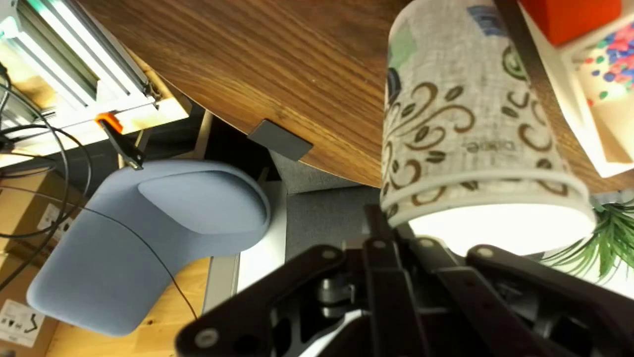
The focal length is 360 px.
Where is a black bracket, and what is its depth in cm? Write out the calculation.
Pixel: (279, 141)
Opposite edges: (256, 128), (306, 154)
Span in the image = sqrt((306 - 256)^2 + (154 - 128)^2) = 56 px
Actual span: about 5.1 cm
Depth = focal length * actual span / span in the image = 360 * 5.1 / 56 = 32.8 cm
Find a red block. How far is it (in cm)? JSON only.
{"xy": [570, 22], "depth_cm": 17.2}
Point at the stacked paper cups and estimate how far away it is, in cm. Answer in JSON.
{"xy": [471, 114], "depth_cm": 14.0}
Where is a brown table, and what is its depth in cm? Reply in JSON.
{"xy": [296, 74], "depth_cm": 26.2}
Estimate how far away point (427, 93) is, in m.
0.154
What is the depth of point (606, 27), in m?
0.179
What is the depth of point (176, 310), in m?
1.996
